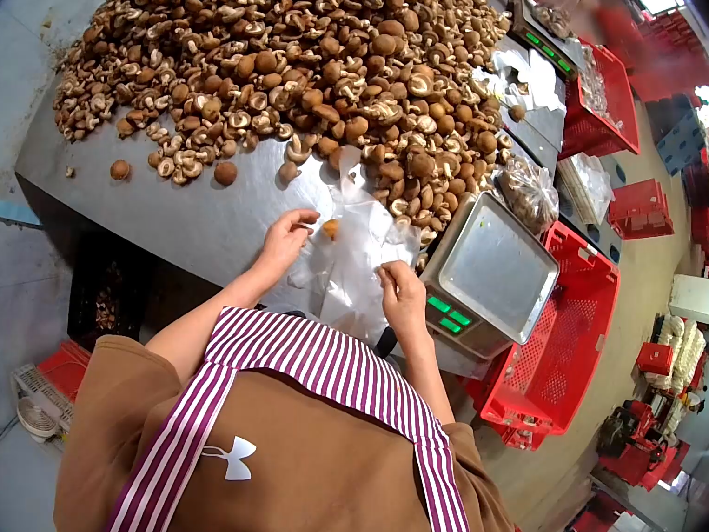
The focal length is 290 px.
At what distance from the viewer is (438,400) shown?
1.343 ft

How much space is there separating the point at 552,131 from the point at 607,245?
183.0 cm

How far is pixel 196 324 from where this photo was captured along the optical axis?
13.53 inches

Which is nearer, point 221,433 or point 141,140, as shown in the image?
point 221,433

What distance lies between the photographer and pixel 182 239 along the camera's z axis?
568 mm

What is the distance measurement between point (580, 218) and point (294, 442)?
228.5 centimetres

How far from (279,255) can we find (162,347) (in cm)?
22.3

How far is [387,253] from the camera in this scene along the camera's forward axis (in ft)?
2.05

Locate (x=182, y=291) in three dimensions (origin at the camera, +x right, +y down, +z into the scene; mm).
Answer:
(-896, 129, 1290)

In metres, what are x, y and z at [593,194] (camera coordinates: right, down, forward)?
(1.772, -0.534, 1.502)

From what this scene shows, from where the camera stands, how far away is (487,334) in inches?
25.35

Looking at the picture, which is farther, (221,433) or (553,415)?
(553,415)

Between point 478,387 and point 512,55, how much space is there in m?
1.06

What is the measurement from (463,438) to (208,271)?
1.954 feet

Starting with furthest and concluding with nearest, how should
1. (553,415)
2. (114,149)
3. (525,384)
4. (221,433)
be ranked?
(525,384) > (553,415) > (114,149) > (221,433)

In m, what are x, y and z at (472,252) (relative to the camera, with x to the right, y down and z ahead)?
(0.252, -0.029, 0.573)

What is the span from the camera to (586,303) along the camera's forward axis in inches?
33.08

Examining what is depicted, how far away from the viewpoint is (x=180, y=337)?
32.7 centimetres

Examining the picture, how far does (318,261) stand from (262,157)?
10.57 inches

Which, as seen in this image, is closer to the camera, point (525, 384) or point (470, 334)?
point (470, 334)

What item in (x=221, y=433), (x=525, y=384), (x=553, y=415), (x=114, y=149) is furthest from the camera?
(x=525, y=384)

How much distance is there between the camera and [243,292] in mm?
394

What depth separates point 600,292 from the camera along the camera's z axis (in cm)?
77.4
